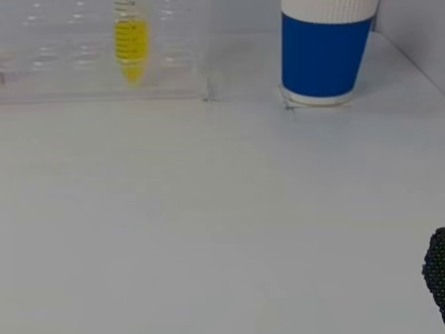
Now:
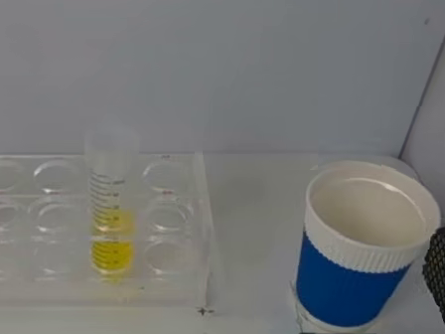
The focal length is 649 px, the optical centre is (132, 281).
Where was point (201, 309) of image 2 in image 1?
[205, 99]
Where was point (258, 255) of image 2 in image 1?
[253, 75]
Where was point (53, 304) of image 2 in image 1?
[84, 100]
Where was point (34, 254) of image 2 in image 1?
[69, 66]
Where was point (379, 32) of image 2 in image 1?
out of view
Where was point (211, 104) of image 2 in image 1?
out of view
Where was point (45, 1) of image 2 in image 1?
out of view
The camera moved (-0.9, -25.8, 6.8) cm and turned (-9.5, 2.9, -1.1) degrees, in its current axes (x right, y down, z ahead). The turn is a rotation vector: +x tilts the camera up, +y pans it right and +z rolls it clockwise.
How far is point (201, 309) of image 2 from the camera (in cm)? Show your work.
Same point in image 1: (205, 99)
Lens distortion: small
Corrected for the turn = (205, 99) rotated by (9.5, -2.9, 1.1) degrees = (180, -21)
Parallax in y = -21 − 309 = -330 px
Pixels from centre = -21 − 281 = -302 px
Depth = (focal length × move down − pixels from centre × move ahead) ÷ parallax = (649 × (-25.8) − (-302) × 6.8) ÷ (-330) = (-16744.2 − (-2053.6)) ÷ (-330) = -14690.6 ÷ (-330) = 44.5 cm
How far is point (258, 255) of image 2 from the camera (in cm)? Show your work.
Same point in image 1: (253, 75)
Lens distortion: small
Corrected for the turn = (253, 75) rotated by (9.5, -2.9, 1.1) degrees = (232, -47)
Parallax in y = -47 − 255 = -302 px
Pixels from centre = -47 − 281 = -328 px
Depth = (focal length × move down − pixels from centre × move ahead) ÷ parallax = (649 × (-25.8) − (-328) × 6.8) ÷ (-302) = (-16744.2 − (-2230.4)) ÷ (-302) = -14513.8 ÷ (-302) = 48.1 cm
